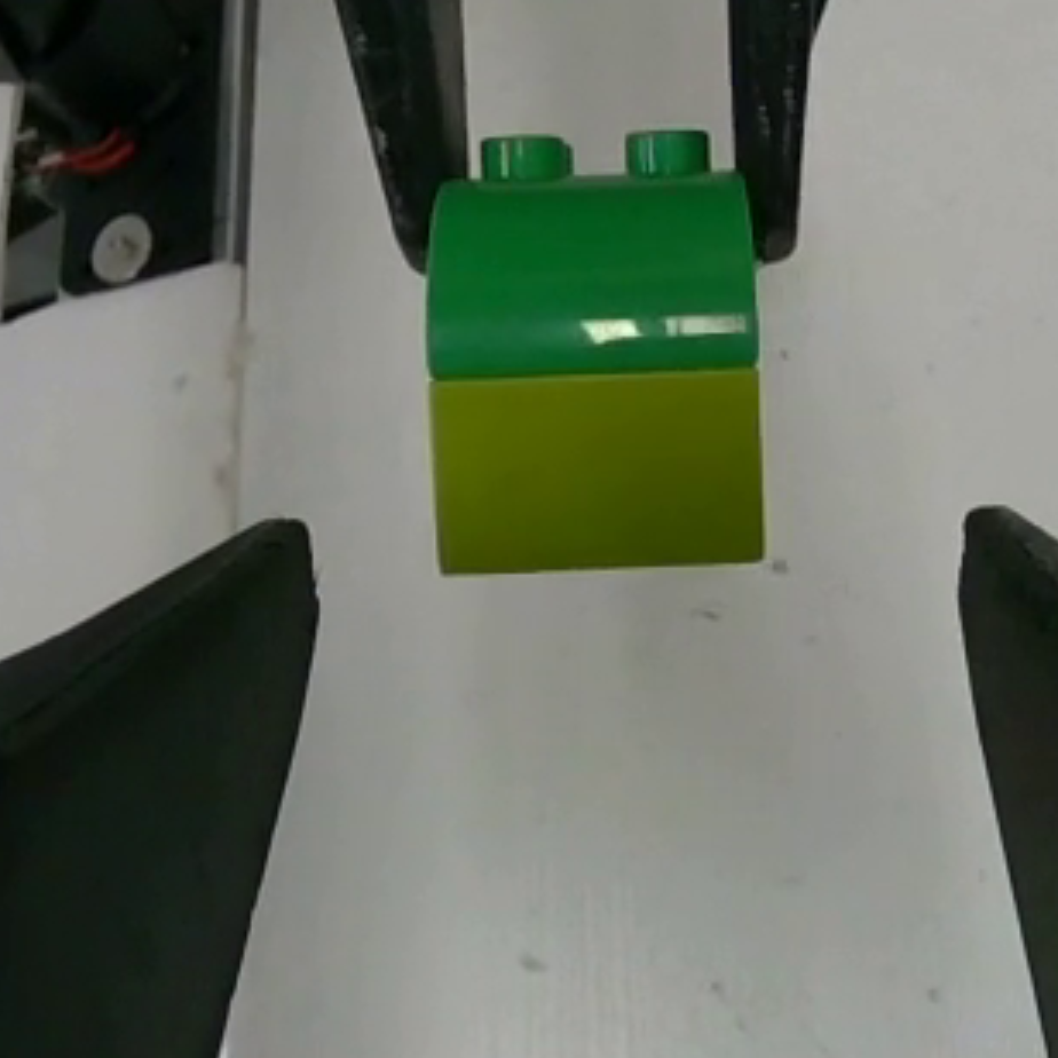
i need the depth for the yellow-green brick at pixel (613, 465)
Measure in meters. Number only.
0.130
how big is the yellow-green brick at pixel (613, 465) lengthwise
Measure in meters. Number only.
0.031
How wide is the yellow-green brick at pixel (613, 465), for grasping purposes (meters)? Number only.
0.019
